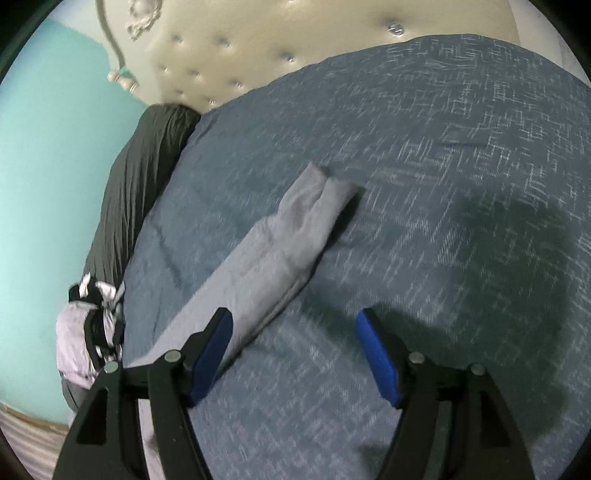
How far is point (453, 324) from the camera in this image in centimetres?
8.6

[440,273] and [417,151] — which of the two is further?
[417,151]

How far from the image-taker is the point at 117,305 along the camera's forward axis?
60.5 centimetres

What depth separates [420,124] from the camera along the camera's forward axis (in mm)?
132

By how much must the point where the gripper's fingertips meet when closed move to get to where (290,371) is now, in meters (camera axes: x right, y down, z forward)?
(-0.004, 0.044, 0.011)

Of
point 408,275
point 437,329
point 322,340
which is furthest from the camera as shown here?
point 322,340

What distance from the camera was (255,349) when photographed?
166mm

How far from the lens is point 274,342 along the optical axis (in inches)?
6.16

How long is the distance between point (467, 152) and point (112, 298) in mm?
992

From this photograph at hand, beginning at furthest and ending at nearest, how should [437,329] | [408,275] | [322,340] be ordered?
[322,340]
[408,275]
[437,329]

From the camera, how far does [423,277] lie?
105mm

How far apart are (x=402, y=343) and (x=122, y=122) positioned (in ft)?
4.08

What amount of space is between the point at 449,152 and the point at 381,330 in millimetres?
119

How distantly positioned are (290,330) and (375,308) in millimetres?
62

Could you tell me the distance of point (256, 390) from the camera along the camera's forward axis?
0.15m

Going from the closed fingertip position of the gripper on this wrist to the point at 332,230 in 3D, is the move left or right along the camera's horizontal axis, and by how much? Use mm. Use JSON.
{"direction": "right", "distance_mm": 24}

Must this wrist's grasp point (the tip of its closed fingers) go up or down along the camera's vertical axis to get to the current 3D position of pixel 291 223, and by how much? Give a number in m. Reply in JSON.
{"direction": "up", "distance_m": 0.058}

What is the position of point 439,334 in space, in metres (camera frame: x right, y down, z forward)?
(0.070, 0.040, 0.089)

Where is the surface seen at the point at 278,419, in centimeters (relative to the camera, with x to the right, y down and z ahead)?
(-1.2, 12.0, 13.1)

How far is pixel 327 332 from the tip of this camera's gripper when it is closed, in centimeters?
2.3

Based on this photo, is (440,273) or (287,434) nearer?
(440,273)

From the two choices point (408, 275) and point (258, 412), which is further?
point (258, 412)

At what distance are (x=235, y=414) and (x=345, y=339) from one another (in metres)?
0.13

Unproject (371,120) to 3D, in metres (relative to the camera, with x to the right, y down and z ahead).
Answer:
(0.066, -0.114, 0.164)

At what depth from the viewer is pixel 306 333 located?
5.61 inches

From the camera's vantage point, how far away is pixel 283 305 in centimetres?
15.8

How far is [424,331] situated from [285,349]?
0.09m
